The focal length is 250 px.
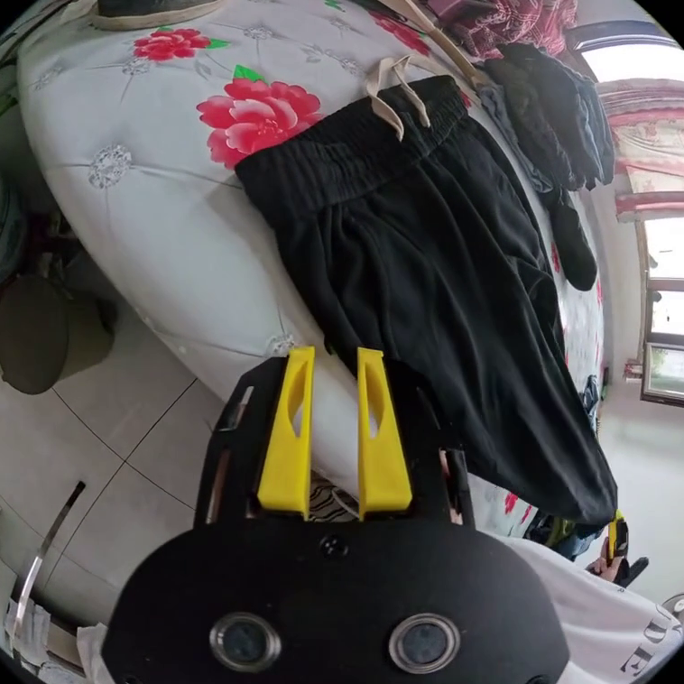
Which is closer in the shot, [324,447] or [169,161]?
[169,161]

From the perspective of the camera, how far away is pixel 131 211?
0.479ft

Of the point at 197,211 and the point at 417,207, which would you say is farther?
the point at 417,207

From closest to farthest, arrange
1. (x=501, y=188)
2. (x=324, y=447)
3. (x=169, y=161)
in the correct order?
(x=169, y=161) → (x=324, y=447) → (x=501, y=188)

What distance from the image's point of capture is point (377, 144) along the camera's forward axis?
22.7 cm

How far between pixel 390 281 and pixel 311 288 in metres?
0.08

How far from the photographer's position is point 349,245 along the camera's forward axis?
218 millimetres

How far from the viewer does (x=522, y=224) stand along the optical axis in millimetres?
403

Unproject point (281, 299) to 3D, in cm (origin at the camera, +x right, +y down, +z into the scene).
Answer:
(-5.1, -3.7, 21.3)

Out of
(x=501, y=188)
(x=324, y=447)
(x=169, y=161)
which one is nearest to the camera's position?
(x=169, y=161)

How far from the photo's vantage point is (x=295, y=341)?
0.22 m

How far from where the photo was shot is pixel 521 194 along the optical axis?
0.42 metres

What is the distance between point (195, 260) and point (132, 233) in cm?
6.1

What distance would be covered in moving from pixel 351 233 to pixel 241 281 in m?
0.11

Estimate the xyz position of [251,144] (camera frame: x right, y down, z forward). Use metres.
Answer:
(-0.085, -0.186, 0.188)

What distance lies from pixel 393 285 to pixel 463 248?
120mm

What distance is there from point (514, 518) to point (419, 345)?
0.86m

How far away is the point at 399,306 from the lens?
0.795ft

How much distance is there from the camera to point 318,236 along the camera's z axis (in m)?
0.20

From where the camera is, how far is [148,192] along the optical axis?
0.15 metres

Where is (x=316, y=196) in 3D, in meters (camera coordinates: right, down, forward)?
(-0.022, -0.126, 0.200)

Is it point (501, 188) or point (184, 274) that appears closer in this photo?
point (184, 274)

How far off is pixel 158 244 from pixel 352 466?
0.29 meters
